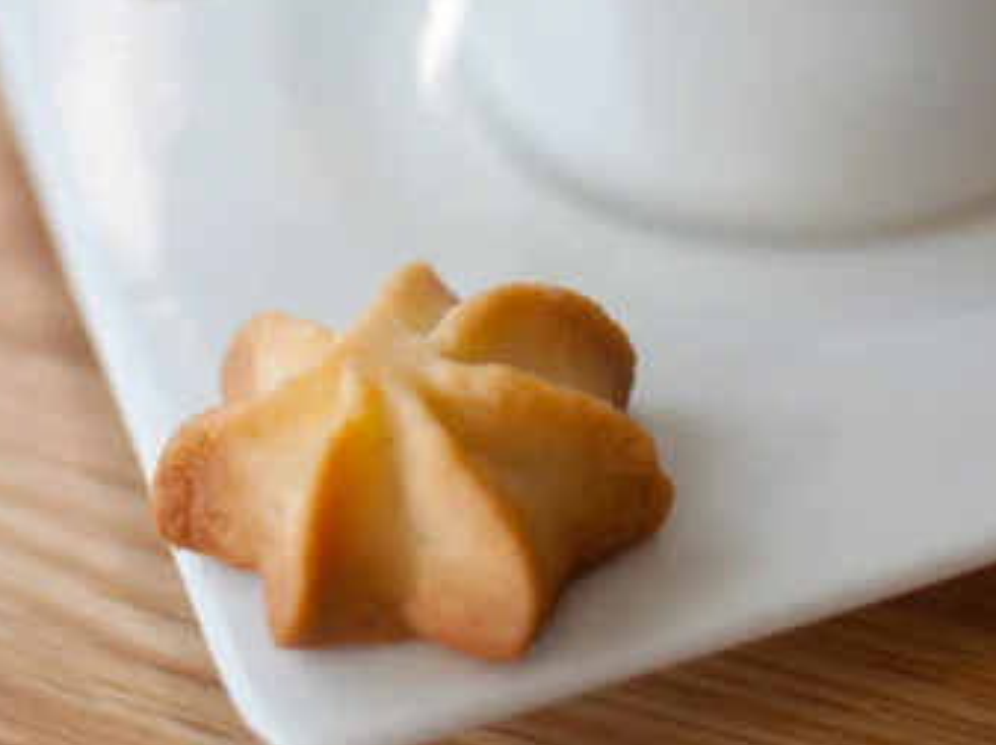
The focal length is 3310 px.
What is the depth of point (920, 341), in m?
0.27
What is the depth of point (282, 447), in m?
0.24
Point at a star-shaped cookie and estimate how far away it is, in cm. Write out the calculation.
Position in the image: (418, 465)
Endpoints: (152, 501), (648, 436)
Span in the image = √((648 − 152)² + (501 − 436)²) = 500 px
True span ≈ 3.7 cm
Depth = focal length × true span ÷ span in the image = 3310 × 3.7 ÷ 500 = 24.5 cm
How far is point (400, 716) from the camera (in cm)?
23.5
